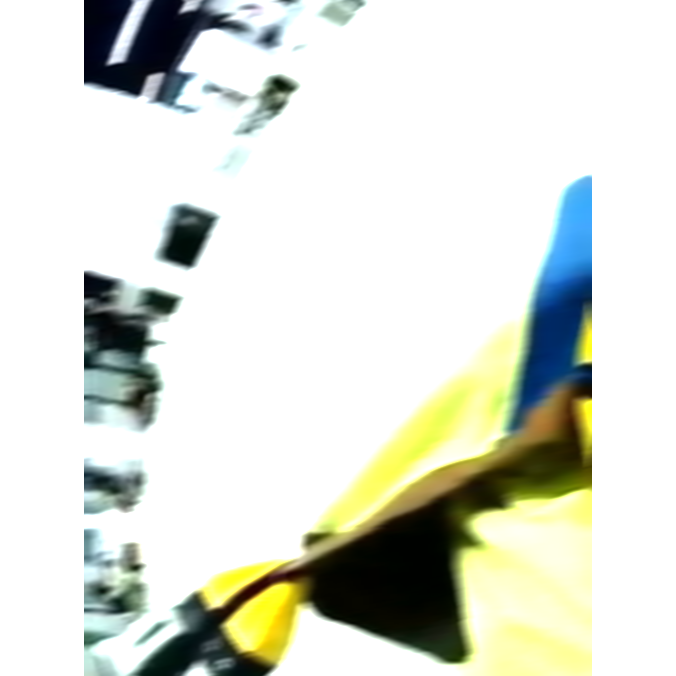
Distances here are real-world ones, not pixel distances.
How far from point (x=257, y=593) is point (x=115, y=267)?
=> approx. 334.6 cm
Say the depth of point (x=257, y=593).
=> approx. 16.9 cm
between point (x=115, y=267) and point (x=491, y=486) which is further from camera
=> point (x=115, y=267)
